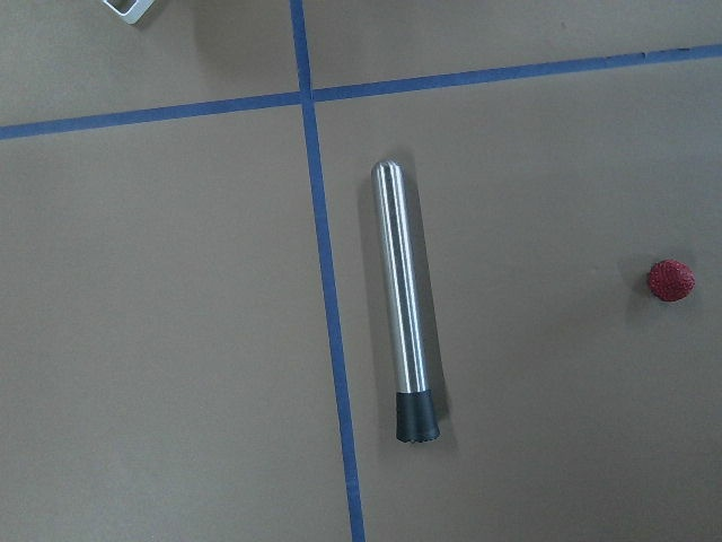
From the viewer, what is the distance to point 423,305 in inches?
15.96

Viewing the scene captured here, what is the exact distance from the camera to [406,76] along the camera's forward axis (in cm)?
40.9

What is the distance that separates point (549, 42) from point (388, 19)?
127 millimetres

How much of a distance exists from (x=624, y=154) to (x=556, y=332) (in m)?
0.149

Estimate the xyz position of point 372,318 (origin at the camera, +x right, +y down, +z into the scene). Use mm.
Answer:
(9, 35, 405)

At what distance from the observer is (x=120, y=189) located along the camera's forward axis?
1.331 feet

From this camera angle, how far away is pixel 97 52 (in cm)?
40.7

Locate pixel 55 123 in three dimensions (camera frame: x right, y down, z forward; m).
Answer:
(-0.237, -0.117, 0.406)

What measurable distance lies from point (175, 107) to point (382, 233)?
0.618 ft

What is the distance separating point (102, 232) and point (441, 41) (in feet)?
0.992

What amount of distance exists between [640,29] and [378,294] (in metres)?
0.292

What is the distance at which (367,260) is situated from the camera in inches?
15.99

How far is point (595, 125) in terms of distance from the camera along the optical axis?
40.9cm

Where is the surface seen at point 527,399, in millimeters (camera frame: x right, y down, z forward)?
(128, 96, 405)

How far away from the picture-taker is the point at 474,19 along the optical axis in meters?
0.410

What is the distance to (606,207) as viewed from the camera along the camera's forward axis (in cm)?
40.8

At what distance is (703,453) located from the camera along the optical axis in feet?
1.327

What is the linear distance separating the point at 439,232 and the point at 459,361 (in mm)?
102
